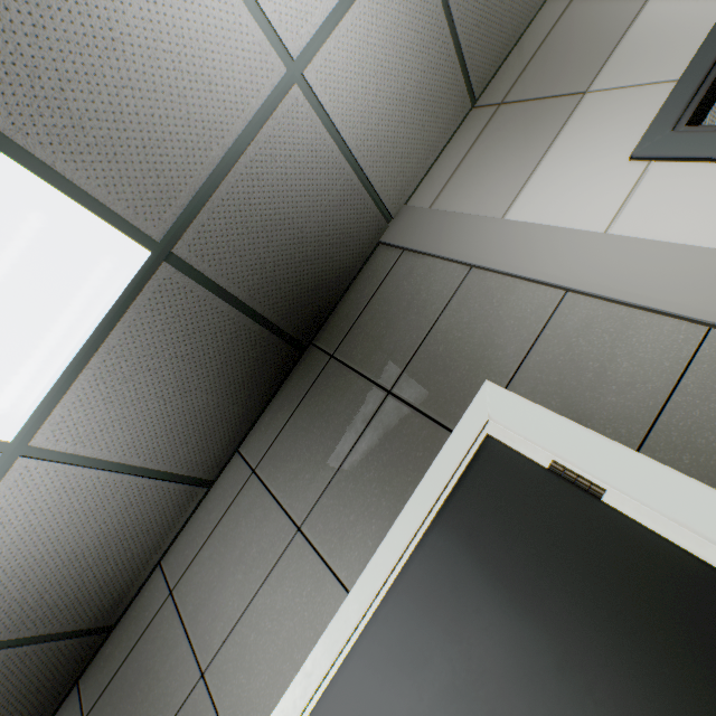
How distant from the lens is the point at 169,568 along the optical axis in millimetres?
2123

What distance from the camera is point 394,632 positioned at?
53.5 inches

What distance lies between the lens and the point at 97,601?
1.99 m

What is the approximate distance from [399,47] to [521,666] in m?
2.74

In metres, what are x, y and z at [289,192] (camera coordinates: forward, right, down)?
(1.80, -0.35, -0.83)

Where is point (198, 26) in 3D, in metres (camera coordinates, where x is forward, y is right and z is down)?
(1.33, -0.59, -1.23)

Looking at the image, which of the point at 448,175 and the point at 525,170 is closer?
the point at 525,170

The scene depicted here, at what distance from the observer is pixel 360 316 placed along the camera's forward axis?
2.17 meters

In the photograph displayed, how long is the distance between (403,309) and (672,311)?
1148mm

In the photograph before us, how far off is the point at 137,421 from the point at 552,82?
301 centimetres

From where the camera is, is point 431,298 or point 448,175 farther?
point 448,175

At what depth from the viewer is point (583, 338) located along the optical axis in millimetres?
1460

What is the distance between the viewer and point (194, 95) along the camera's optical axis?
1.40 m

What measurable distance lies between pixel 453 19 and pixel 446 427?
2294 mm

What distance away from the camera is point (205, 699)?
1.66 metres

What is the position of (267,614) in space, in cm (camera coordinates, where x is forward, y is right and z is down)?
(167, -42, 120)

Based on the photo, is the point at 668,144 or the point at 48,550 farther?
the point at 48,550

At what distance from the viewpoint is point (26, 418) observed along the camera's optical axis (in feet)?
4.75

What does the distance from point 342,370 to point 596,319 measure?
48.9 inches

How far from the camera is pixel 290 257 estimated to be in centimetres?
195

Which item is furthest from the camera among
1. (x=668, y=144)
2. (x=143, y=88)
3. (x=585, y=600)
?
(x=668, y=144)

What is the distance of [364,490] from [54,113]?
6.00ft

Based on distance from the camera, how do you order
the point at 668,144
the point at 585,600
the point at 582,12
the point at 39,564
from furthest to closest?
the point at 582,12
the point at 39,564
the point at 668,144
the point at 585,600
